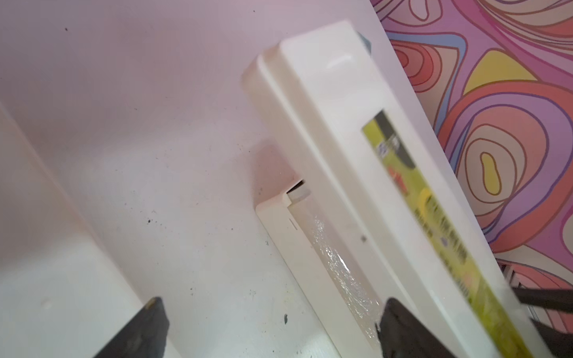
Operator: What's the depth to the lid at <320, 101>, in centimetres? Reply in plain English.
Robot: Looks like 12.9 cm.
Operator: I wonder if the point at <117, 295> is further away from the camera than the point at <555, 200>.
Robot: No
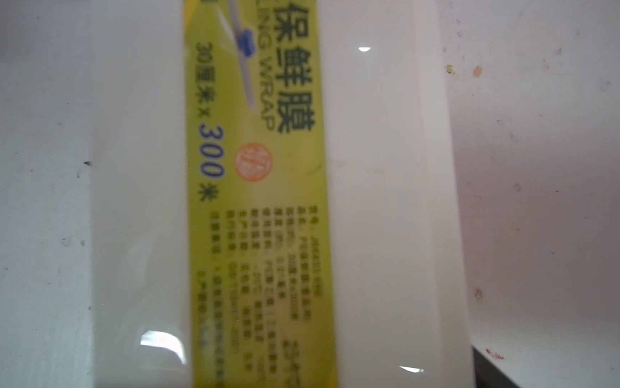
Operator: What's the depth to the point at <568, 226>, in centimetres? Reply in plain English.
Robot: Looks like 16.9 cm.
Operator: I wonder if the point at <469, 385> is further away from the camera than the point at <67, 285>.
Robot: No
